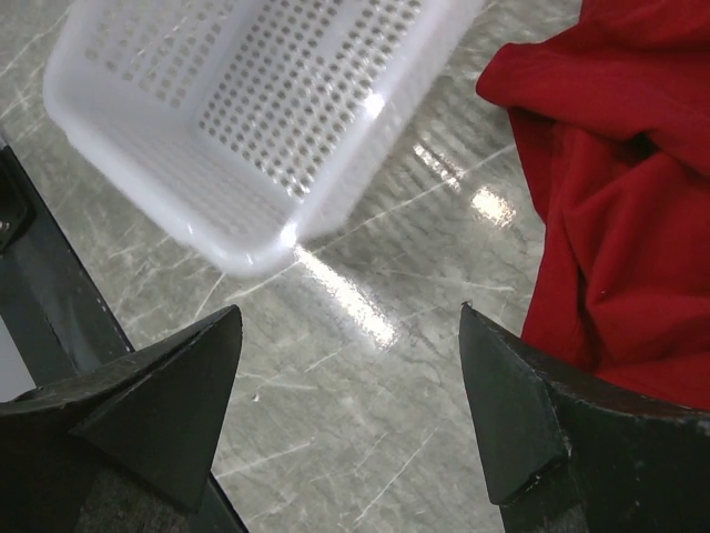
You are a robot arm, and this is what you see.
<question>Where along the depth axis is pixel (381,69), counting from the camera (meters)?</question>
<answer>It's about 0.315 meters away.</answer>
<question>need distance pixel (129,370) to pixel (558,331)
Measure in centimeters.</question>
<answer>About 21.0 centimeters.</answer>
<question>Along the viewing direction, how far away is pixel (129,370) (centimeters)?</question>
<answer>Estimated at 9.1 centimeters.</answer>
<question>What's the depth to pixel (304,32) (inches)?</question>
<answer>Roughly 13.5 inches from the viewpoint.</answer>
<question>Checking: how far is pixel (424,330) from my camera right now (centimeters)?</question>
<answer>Maybe 29.2 centimeters.</answer>
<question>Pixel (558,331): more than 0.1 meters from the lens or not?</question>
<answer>Yes</answer>
